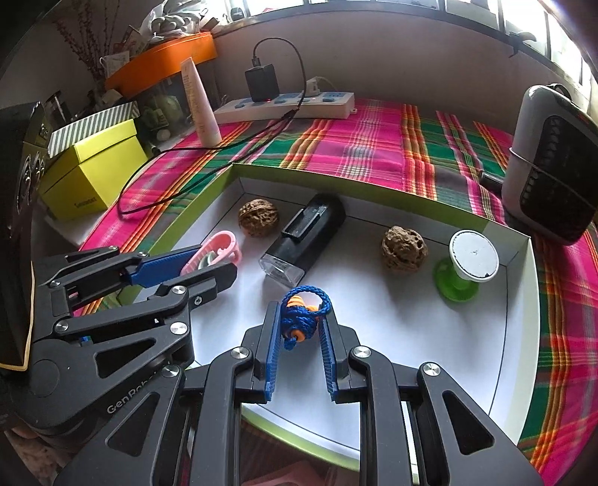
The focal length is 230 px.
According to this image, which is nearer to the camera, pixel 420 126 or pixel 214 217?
pixel 214 217

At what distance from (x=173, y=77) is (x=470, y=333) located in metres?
0.564

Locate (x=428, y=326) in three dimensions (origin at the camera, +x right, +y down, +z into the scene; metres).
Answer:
(0.076, 0.043, 0.112)

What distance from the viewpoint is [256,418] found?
72 mm

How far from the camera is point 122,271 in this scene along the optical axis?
109mm

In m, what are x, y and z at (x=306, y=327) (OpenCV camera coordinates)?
(0.005, 0.037, 0.108)

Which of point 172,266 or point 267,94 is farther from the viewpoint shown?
point 267,94

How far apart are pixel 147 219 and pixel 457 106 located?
1.841 feet

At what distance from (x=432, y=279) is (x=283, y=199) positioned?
131mm

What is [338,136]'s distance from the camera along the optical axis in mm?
257

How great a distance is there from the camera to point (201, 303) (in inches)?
4.43

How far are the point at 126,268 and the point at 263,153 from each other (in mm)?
206

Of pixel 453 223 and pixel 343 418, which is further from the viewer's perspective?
pixel 453 223

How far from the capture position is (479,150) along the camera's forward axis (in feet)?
0.706

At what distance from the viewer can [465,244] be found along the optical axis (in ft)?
0.335

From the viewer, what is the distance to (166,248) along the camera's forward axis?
0.149m

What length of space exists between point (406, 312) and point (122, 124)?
1.566ft

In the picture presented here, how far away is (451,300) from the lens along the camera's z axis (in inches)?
4.59

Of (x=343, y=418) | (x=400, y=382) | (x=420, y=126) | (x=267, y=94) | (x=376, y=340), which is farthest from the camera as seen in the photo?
(x=267, y=94)

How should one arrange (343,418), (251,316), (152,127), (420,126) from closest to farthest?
(343,418) < (251,316) < (420,126) < (152,127)

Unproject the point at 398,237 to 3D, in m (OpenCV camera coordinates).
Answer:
(0.057, -0.008, 0.120)

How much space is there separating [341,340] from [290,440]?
46mm

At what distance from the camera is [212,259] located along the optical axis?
149mm
